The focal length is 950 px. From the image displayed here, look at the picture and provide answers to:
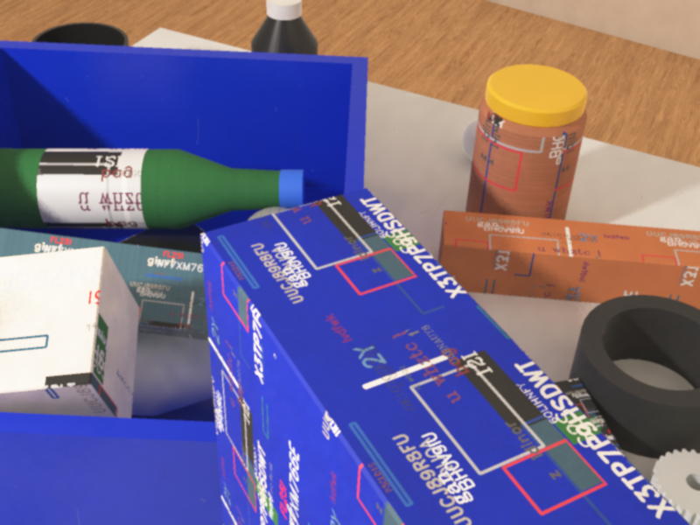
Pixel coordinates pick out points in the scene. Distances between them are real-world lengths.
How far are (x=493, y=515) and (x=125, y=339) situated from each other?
338mm

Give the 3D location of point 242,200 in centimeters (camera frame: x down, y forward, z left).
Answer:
(-4.6, 69.9, 7.9)

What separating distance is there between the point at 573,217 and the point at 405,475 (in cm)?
62.3

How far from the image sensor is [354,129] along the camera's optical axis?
66.1 centimetres

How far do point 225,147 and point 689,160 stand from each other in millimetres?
2140

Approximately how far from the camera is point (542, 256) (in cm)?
68.6

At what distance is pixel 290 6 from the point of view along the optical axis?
79.2 centimetres

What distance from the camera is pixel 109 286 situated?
48.2cm

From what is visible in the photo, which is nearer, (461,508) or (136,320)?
(461,508)

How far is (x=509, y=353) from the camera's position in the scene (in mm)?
235

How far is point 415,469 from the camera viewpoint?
0.205 meters

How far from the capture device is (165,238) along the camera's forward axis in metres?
0.735

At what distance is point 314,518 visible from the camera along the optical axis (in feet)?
0.810

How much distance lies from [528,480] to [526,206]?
536 millimetres

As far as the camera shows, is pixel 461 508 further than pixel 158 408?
No

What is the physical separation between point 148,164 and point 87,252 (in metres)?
0.219

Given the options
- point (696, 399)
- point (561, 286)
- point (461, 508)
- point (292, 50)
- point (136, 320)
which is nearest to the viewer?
point (461, 508)

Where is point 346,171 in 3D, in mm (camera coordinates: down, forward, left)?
(-59, 619, 2)

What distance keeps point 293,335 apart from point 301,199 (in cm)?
46.6

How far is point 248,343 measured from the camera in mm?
257

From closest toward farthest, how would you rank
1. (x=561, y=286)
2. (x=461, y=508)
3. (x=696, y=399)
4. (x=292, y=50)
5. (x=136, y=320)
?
(x=461, y=508) → (x=136, y=320) → (x=696, y=399) → (x=561, y=286) → (x=292, y=50)

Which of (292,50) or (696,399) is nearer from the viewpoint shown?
(696,399)

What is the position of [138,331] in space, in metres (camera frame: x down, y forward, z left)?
(0.042, 0.572, 0.128)
